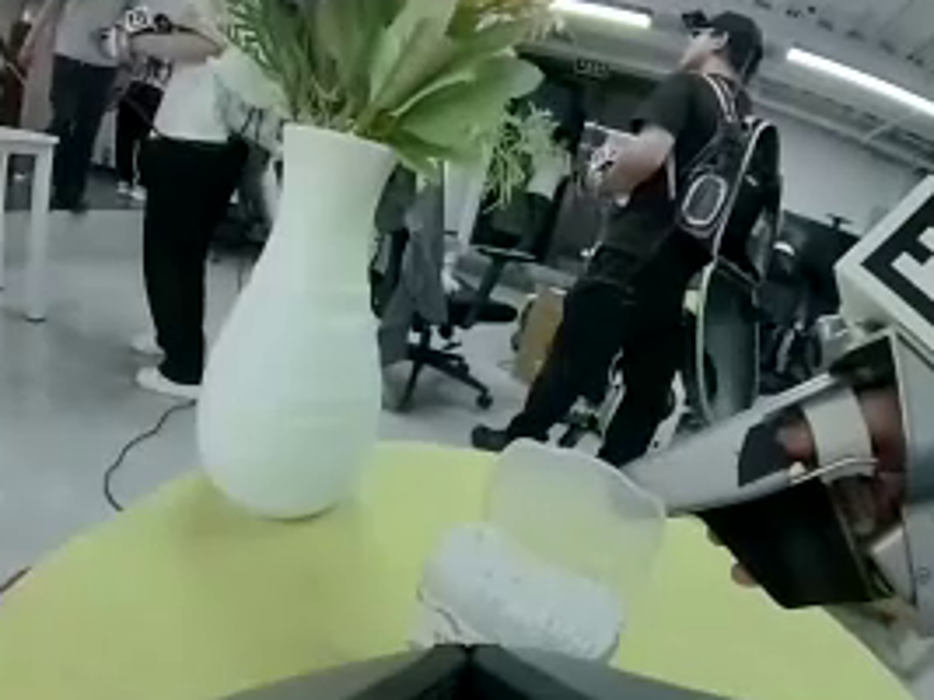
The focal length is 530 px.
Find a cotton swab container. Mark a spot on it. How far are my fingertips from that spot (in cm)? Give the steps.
Where the fingertips would meet: pixel (494, 642), depth ≈ 11.0 cm
Cotton swab container: pixel (515, 593), depth ≈ 16.5 cm
Ahead = object depth − fingertip depth = 16.5 − 11.0 = 5.5 cm
Right of the fingertips ≈ 1.1 cm
Down from the fingertips ≈ 1.0 cm
Distance = √(ahead² + right² + down²) = √(5.5² + 1.1² + 1.0²) = 5.7 cm
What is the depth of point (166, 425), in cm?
149.6
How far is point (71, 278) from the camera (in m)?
2.375
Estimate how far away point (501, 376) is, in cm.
272.6
